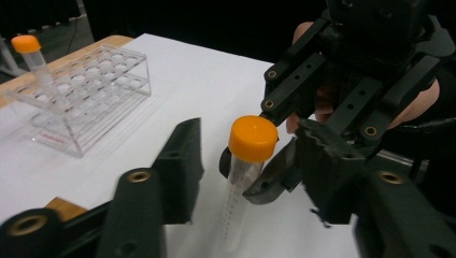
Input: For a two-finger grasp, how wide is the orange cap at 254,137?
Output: Maybe 2.0 centimeters.
